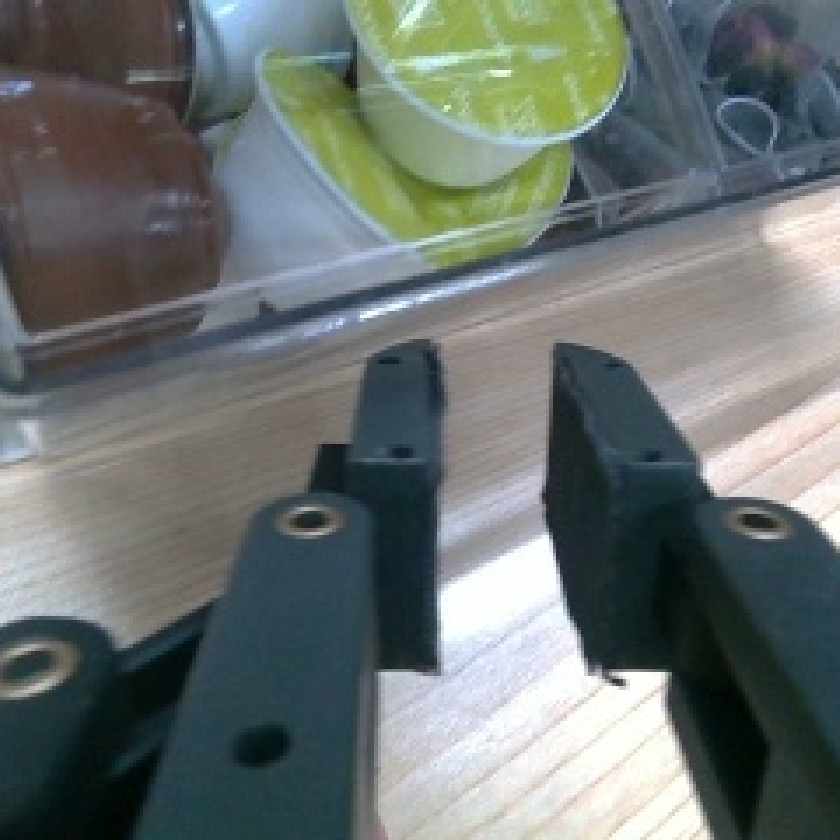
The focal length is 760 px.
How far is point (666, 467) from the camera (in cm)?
8.2
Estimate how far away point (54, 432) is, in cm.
17.1
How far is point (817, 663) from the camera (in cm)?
5.8
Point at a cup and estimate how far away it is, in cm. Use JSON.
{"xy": [488, 75], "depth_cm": 13.0}
